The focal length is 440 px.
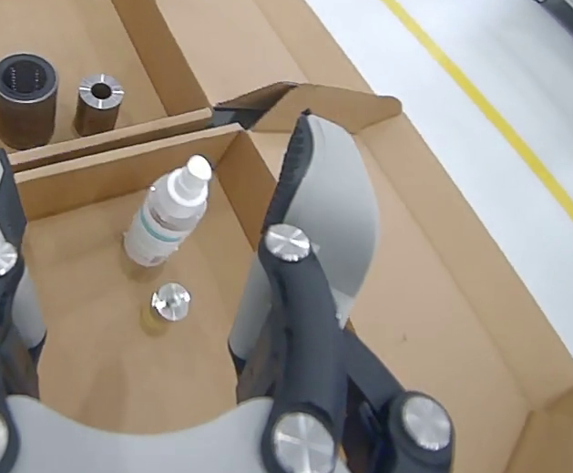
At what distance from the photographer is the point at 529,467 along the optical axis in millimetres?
404

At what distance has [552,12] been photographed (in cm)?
265.6

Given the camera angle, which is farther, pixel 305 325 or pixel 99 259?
pixel 99 259

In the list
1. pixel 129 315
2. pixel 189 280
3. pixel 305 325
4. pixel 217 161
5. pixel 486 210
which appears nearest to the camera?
pixel 305 325

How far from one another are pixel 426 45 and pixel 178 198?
1.906m

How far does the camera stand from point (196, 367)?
1.136 ft

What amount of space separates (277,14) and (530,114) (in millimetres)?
1805

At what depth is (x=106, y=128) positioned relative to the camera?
0.351 meters

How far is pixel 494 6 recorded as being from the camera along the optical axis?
234.5cm

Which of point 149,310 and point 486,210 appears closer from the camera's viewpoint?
point 149,310

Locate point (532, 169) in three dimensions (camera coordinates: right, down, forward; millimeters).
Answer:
(901, -254, 1854)

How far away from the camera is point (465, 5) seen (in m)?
2.212

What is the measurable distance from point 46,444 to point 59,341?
28.0 centimetres

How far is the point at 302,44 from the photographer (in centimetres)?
54.4

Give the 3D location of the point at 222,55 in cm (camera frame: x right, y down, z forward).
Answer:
(-5.9, -17.5, 40.7)

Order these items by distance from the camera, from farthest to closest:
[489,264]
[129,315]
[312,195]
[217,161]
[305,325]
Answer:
[489,264] → [217,161] → [129,315] → [312,195] → [305,325]

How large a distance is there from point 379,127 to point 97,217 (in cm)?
34.3

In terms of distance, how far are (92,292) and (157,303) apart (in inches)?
2.45

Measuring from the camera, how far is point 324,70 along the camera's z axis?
54.0 centimetres

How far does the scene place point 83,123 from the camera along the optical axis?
341 millimetres

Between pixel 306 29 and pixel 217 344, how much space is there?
1.327 feet

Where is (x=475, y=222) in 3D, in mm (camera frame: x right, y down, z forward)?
(194, -17, 527)
